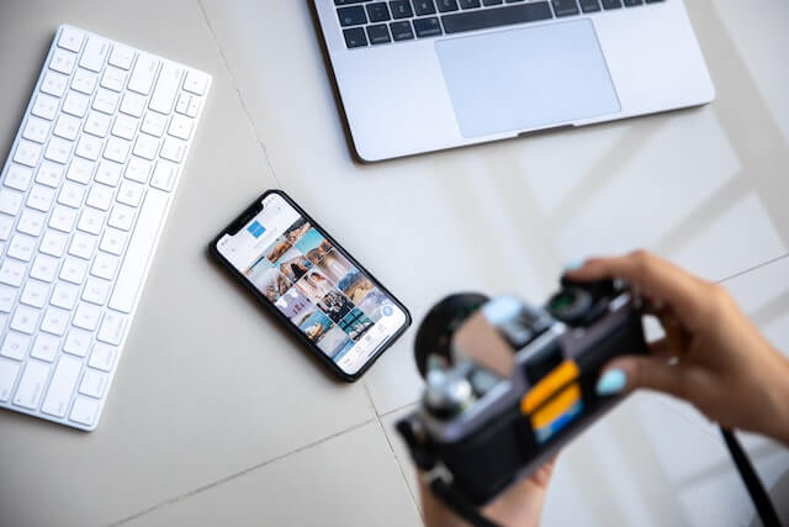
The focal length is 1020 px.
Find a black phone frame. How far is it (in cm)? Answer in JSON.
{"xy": [277, 312], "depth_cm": 73.4}
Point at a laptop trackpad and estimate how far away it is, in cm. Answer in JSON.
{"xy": [527, 77], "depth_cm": 82.0}
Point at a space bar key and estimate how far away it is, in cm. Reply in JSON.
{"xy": [139, 251], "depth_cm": 73.0}
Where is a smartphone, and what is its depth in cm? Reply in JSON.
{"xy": [311, 284], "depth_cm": 74.9}
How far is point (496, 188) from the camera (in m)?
0.81
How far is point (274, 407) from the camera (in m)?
0.73
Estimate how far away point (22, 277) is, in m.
0.71
